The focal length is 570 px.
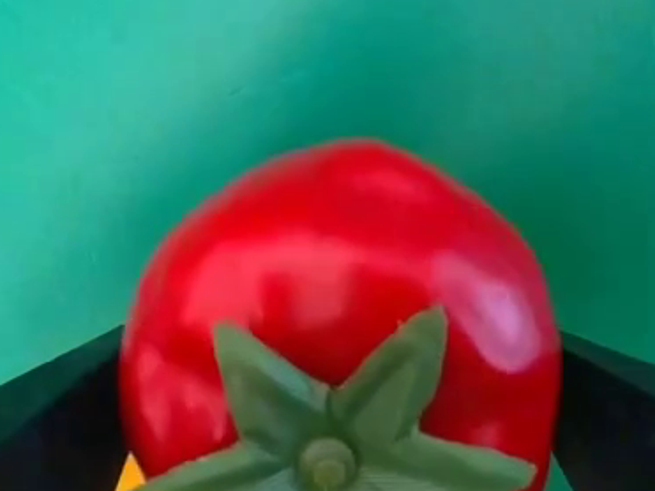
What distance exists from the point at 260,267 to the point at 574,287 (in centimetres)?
8.2

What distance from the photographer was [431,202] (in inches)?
2.88

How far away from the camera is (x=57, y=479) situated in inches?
2.82

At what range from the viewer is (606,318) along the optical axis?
0.415 ft

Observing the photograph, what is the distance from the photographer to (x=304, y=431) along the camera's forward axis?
66 millimetres

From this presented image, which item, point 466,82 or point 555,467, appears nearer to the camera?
point 466,82

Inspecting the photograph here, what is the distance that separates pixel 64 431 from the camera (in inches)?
2.87

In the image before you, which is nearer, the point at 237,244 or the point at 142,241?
the point at 237,244

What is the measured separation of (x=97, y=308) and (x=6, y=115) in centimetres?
4.6

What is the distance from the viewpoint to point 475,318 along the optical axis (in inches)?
2.77

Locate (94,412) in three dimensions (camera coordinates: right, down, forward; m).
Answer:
(-0.034, 0.025, 0.081)

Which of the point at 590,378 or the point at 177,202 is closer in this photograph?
the point at 590,378

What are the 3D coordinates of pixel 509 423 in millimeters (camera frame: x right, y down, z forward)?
(23, 23, 74)

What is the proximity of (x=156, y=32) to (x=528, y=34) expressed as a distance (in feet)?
0.24

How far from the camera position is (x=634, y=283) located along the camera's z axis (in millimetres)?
124

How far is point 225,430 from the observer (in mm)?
71

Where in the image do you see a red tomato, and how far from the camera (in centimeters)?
(332, 345), 6.8 centimeters

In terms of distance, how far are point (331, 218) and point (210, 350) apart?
0.02m
